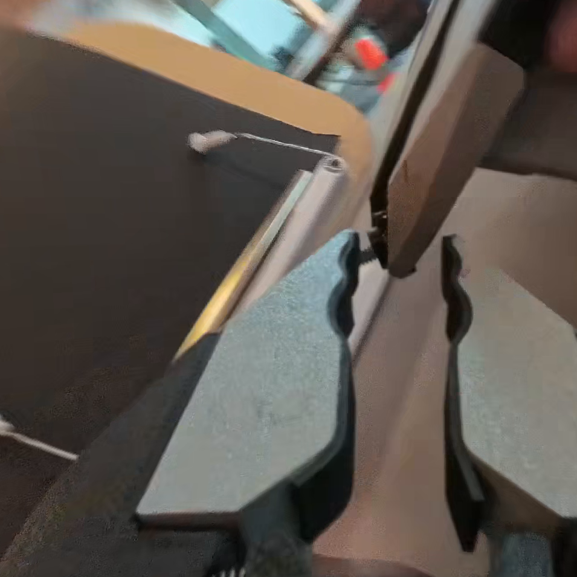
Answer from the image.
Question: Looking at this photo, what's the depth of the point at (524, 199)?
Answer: 26.3 cm

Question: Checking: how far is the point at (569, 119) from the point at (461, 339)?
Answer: 7.6 cm

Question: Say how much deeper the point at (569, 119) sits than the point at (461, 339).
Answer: 2.8 cm

